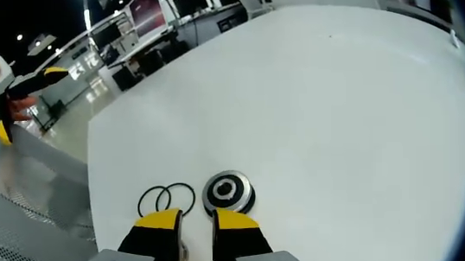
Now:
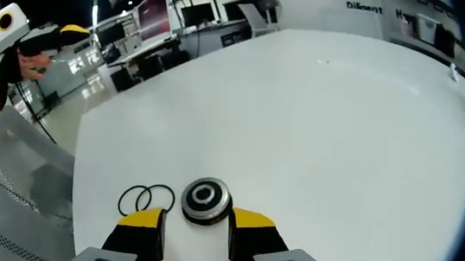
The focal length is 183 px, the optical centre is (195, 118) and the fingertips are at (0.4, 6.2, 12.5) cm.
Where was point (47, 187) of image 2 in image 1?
[63, 199]
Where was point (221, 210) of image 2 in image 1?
[244, 204]
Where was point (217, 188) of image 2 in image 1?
[238, 182]
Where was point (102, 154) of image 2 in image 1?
[114, 158]
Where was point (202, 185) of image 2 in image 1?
[222, 179]
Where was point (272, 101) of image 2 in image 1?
[279, 83]
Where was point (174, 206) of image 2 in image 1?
[195, 204]
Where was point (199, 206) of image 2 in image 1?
[221, 202]
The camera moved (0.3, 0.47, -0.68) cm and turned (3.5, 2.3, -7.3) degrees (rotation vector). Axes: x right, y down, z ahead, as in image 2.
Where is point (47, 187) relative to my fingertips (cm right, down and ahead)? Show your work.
Match in image 1: (63, 199)
Lens distortion: too large to triangulate
Estimated depth ≈ 21.1 cm
Right of the camera ≈ -24.4 cm
Down from the camera ≈ 11.4 cm
Offset = (right, down, depth) − fingertips = (-24.4, 11.4, 21.1) − (0.4, 6.2, 12.5) = (-24.8, 5.2, 8.6) cm
Between the fingers? no
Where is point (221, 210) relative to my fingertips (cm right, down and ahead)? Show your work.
Match in image 1: (244, 204)
Lens distortion: too large to triangulate
Estimated depth ≈ 13.1 cm
Right of the camera ≈ 2.1 cm
Down from the camera ≈ 7.3 cm
Offset = (right, down, depth) − fingertips = (2.1, 7.3, 13.1) − (0.4, 6.2, 12.5) = (1.7, 1.1, 0.6) cm
Between the fingers? maybe
